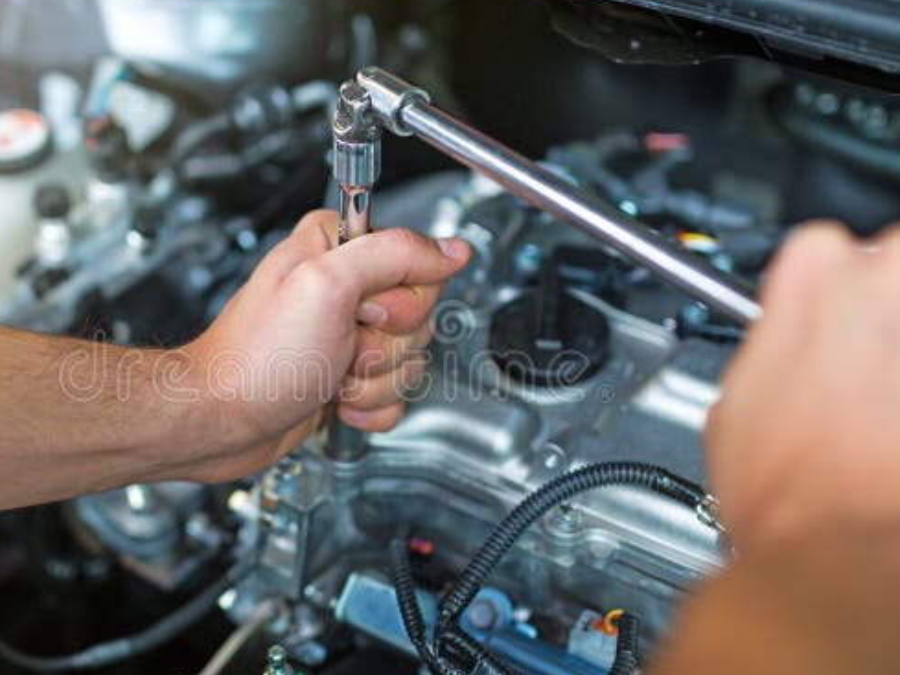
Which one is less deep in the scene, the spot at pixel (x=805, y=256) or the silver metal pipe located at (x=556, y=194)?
spot at pixel (x=805, y=256)

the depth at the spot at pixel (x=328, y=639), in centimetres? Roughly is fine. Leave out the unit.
93

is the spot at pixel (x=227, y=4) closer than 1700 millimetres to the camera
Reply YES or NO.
YES

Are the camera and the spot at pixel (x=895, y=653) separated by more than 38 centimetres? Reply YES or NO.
YES

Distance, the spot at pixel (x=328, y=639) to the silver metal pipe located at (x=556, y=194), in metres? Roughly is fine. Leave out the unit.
0.26

